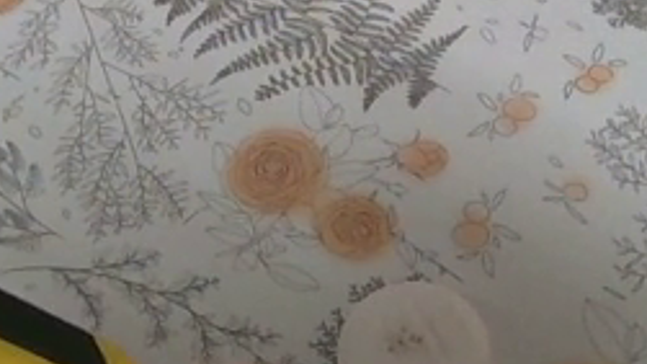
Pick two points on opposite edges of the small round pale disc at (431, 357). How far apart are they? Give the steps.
Real size ≈ 4.9 cm
Edges: (338, 357), (491, 357)
Apparent size = 491 - 338 = 153 px
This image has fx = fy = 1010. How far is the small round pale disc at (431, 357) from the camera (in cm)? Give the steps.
Distance = focal length * real size / apparent size = 1010 * 4.9 / 153 = 32.3 cm
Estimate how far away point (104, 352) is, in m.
0.129
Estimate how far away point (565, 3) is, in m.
0.430
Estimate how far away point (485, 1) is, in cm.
43.9
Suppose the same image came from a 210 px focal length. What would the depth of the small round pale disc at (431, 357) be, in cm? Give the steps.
Distance = focal length * real size / apparent size = 210 * 4.9 / 153 = 6.7 cm
